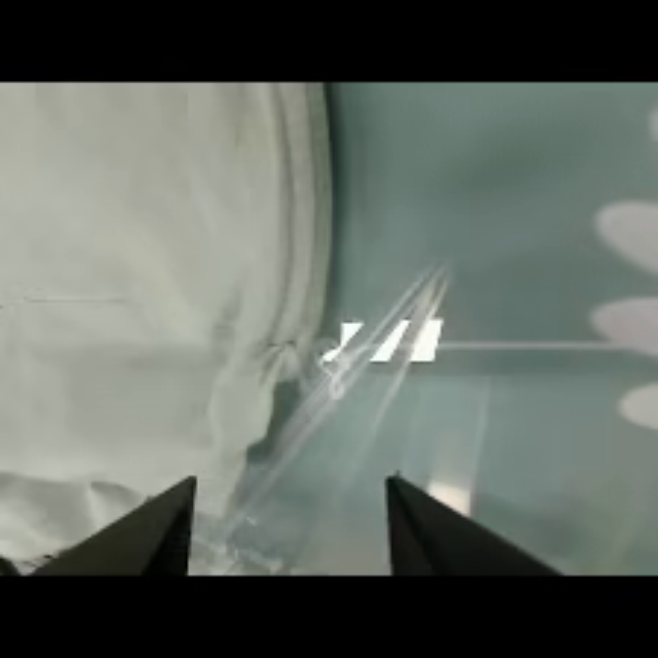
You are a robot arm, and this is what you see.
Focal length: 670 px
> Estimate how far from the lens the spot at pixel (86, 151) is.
198 mm from the camera.
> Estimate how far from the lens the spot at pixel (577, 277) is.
135 mm from the camera.
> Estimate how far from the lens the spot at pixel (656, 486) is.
161 mm from the camera.
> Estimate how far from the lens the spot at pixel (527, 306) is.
149 mm from the camera.
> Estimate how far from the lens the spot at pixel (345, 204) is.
161 mm from the camera.
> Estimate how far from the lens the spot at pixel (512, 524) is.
203 mm from the camera.
